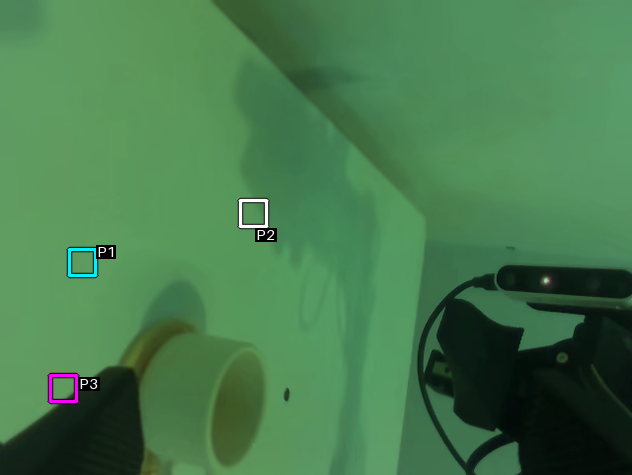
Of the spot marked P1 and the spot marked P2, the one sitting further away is the spot marked P2.
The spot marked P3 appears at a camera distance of 22 centimetres.
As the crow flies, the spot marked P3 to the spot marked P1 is 5 centimetres.
